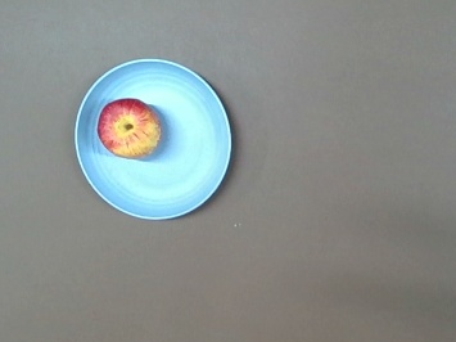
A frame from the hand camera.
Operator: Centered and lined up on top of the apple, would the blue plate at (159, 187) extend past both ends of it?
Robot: Yes
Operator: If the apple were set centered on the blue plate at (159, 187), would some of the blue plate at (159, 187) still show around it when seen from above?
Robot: Yes
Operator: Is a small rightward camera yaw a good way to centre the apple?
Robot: No
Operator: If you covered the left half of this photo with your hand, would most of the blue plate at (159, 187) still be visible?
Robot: No
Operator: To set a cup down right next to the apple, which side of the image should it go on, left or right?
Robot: Left
